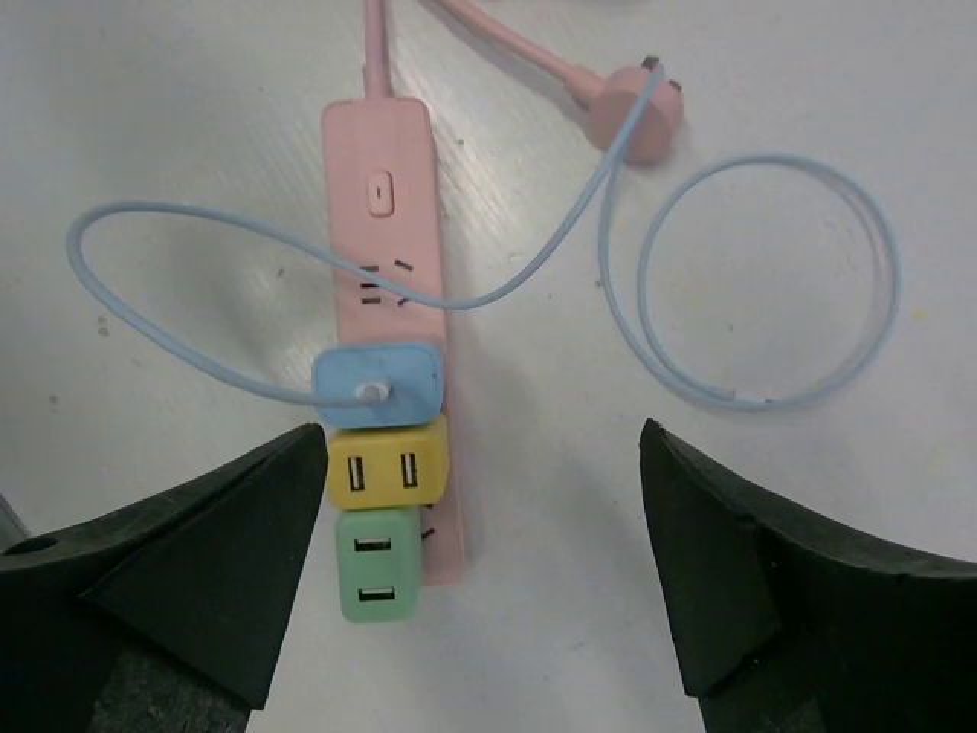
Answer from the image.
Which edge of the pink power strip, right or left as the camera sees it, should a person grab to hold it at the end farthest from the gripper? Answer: left
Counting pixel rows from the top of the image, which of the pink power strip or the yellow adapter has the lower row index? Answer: the pink power strip
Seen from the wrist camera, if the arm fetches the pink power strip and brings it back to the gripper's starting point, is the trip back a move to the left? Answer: no
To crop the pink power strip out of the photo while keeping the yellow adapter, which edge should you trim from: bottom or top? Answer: top
